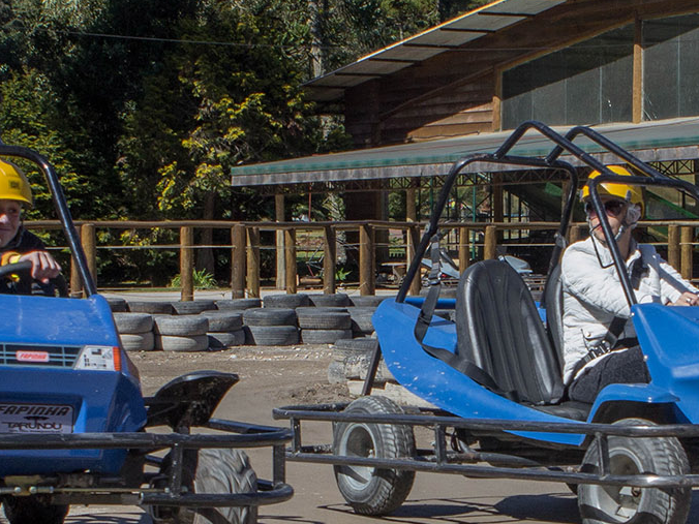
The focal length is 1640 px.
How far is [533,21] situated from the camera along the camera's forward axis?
2858 centimetres

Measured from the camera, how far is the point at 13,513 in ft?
23.4

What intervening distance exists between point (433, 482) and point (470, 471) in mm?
1943

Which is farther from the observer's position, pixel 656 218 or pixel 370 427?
pixel 656 218

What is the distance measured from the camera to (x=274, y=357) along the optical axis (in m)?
16.1

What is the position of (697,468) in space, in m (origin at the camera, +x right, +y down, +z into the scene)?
(1.45, 0.86, 6.86)

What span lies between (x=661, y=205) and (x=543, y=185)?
358 cm

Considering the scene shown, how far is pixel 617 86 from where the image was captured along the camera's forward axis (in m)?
26.9

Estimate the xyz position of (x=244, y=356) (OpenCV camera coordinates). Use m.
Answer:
(-1.03, 0.93, 16.18)

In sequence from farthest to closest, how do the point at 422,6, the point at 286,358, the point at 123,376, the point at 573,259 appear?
the point at 422,6 → the point at 286,358 → the point at 573,259 → the point at 123,376

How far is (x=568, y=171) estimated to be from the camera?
8.17 metres

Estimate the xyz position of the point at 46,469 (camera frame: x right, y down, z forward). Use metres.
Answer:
(-1.08, 0.74, 5.88)

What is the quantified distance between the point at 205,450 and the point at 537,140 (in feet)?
66.3

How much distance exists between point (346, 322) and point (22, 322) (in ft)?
37.1

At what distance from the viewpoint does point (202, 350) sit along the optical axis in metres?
16.5

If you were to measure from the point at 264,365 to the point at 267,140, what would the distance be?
1798 centimetres

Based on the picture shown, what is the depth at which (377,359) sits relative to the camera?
8593 mm

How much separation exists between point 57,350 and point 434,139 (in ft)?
85.0

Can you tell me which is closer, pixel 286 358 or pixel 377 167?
pixel 286 358

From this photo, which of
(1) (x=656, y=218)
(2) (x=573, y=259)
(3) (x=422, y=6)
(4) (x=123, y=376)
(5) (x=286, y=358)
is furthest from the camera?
(3) (x=422, y=6)

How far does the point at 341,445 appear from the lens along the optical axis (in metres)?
7.95

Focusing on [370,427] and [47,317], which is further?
[370,427]

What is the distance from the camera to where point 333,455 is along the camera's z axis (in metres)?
7.78
